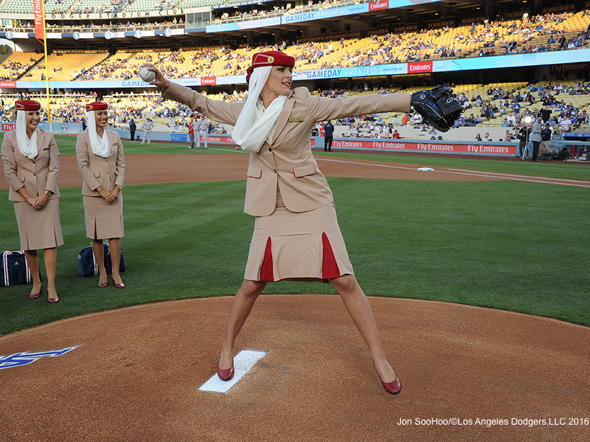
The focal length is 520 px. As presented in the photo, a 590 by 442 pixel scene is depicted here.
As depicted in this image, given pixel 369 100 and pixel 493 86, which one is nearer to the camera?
pixel 369 100

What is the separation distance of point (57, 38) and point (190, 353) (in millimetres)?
67962

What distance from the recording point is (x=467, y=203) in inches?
448

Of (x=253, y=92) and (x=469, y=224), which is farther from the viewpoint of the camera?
(x=469, y=224)

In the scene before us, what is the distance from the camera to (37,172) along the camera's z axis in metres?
5.17

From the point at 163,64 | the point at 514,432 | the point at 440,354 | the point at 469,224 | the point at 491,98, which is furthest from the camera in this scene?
the point at 163,64

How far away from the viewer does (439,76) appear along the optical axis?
41378 millimetres

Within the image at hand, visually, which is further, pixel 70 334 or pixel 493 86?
pixel 493 86

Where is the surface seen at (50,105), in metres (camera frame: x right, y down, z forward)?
(-27.55, -13.06, 57.98)

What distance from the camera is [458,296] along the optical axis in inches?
210

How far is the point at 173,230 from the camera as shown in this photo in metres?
8.67

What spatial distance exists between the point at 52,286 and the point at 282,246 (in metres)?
3.18

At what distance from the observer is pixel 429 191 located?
43.7 feet

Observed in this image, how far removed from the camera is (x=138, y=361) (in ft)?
11.9

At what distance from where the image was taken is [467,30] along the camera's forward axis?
39421 millimetres

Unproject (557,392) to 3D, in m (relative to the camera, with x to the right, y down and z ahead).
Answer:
(1.62, 1.06, 3.27)

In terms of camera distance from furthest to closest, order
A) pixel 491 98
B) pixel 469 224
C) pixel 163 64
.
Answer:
1. pixel 163 64
2. pixel 491 98
3. pixel 469 224

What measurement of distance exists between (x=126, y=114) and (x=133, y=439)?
53815 mm

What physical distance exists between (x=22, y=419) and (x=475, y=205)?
994cm

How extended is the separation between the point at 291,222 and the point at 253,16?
171ft

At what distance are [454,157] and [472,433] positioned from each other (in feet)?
84.7

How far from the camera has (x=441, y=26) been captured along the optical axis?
41.6m

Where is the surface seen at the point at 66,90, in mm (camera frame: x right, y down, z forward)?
(-27360, -15587, 61485)
